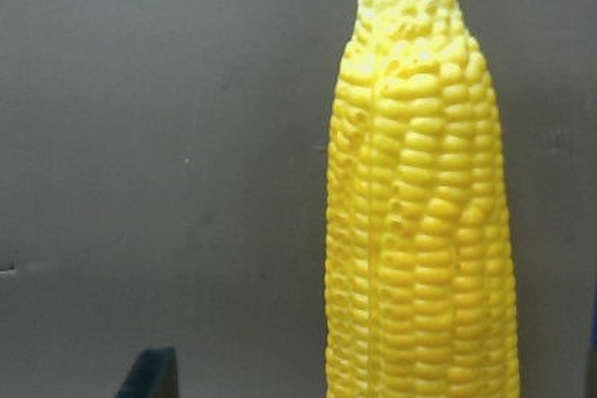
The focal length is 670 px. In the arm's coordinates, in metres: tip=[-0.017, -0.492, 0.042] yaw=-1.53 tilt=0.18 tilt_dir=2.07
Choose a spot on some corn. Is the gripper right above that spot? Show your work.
Corn: at (421, 286)
Where the gripper would land: (375, 361)
Offset right in the picture: about 0.011 m
Offset up in the picture: about 0.021 m
Picture right, in the arm's axes = (cos(yaw), sin(yaw)) = (cos(-1.53), sin(-1.53)) = (0.041, -0.999)
Picture up, in the arm's axes = (-sin(yaw), cos(yaw)) = (0.999, 0.041)
Move = offset right * picture right + offset up * picture up = 0.011 * (0.041, -0.999) + 0.021 * (0.999, 0.041) = (0.021, -0.010) m
New position = tip + move = (-0.017, -0.492) + (0.021, -0.010) = (0.004, -0.502) m
Length of the move = sqrt(0.021^2 + (-0.010)^2) = 0.023 m
Lined up (within 0.02 m)? 0.023 >= 0.02, so no
